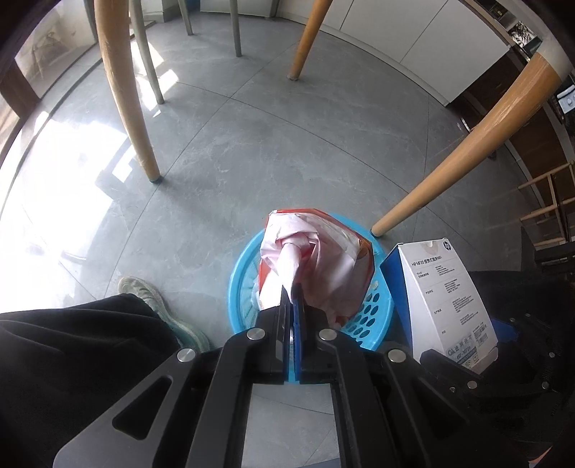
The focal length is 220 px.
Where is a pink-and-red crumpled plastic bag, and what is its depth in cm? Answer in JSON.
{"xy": [316, 252], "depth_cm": 12.0}
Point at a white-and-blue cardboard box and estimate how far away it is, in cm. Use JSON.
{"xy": [446, 295], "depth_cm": 13.4}
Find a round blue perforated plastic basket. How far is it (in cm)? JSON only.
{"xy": [374, 306], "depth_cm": 36.9}
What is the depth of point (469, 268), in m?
0.725
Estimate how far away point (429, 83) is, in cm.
86.2
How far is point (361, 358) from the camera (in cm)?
6.6
